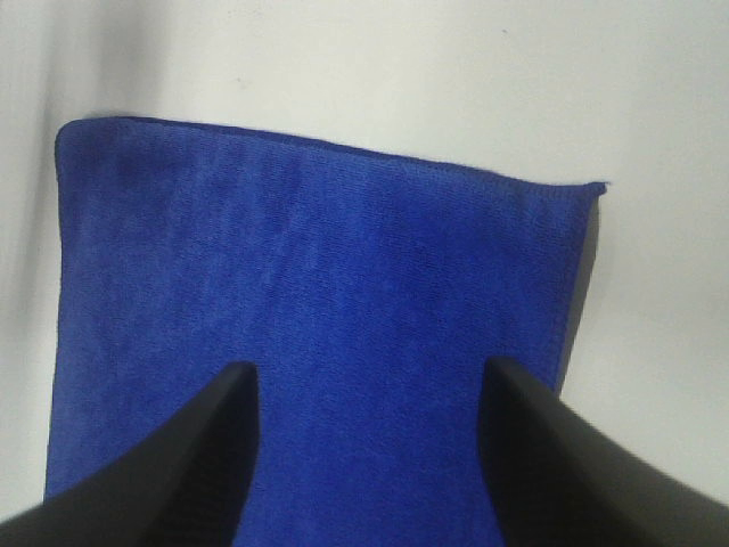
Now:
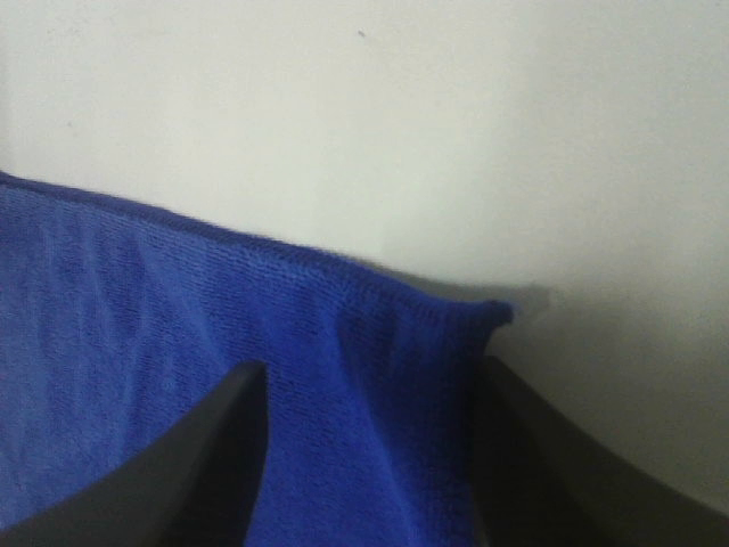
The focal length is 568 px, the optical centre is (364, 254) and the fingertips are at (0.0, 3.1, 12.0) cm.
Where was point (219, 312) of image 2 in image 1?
[375, 204]
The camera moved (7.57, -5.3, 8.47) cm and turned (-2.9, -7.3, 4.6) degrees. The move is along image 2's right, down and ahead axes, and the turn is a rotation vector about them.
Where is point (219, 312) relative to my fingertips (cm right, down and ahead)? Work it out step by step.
In image 1: (375, 204)
Lens distortion: small
Without the rotation = (375, 204) rotated by (2.9, 7.3, -4.6) degrees = (443, 171)
Parallax in x = 443 - 219 = 224 px
Pixels from centre = 443 - 364 = 79 px
Depth = (focal length × move right - pixels from centre × move ahead) / parallax = (568 × 7.57 - 79 × 8.47) / 224 = (4299.76 - 669.13) / 224 = 3630.63 / 224 = 16.2 cm
Right of the camera = (x - centre x) × depth / focal length = (219 - 364) × 16.2 / 568 = -4.1 cm
Down from the camera = (y - centre y) × depth / focal length = (312 - 254) × 16.2 / 568 = 1.7 cm
From the fingertips = (right, down, depth) - fingertips = (-4.1, 1.7, 16.2) - (0.0, 3.1, 12.0) = (-4.1, -1.4, 4.2) cm
Between the fingers? no
